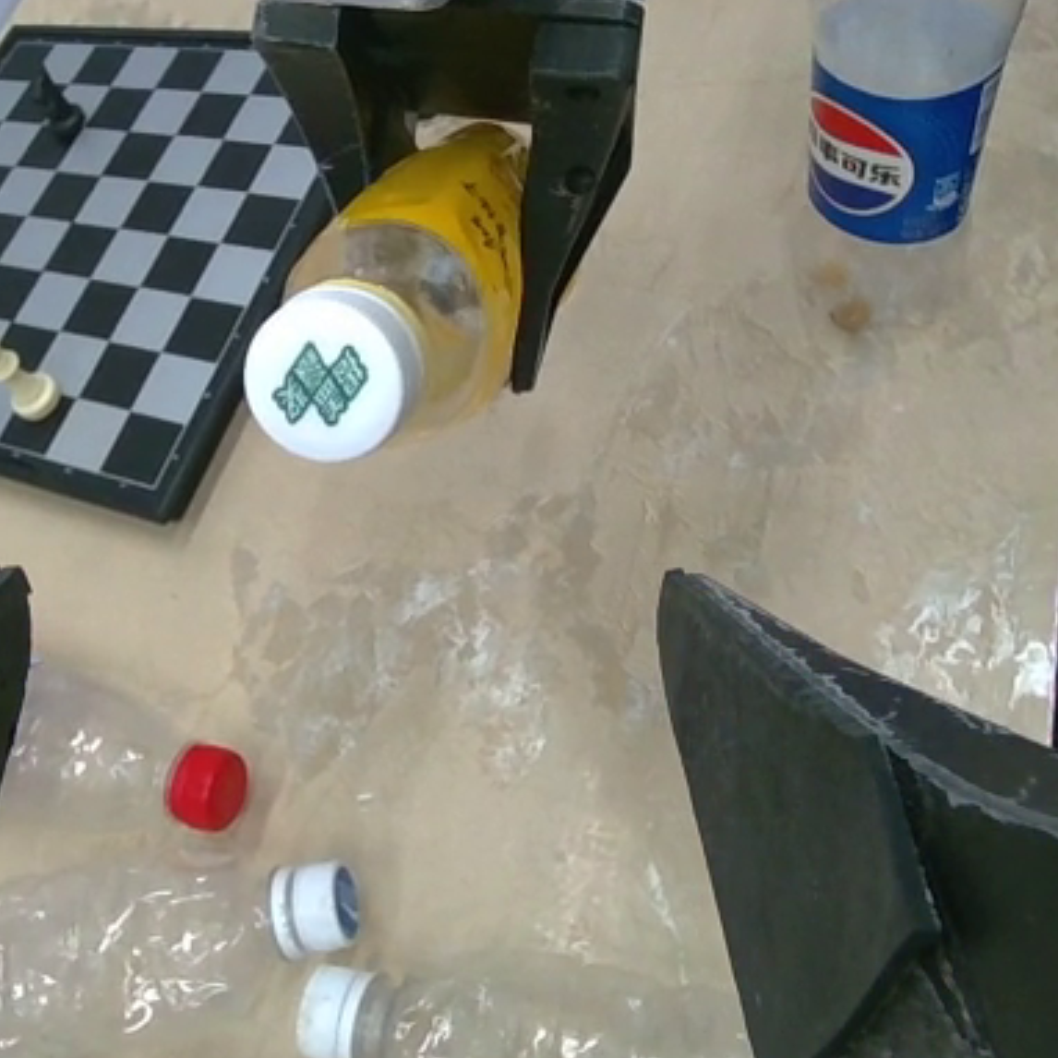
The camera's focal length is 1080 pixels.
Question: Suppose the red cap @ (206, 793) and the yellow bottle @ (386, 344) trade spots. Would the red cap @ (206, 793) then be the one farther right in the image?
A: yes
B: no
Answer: A

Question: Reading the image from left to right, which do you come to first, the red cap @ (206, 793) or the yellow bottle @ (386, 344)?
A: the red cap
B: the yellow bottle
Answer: A

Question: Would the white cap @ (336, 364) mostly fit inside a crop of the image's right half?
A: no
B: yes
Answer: A

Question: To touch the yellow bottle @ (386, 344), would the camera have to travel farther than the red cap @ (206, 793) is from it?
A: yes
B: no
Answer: B

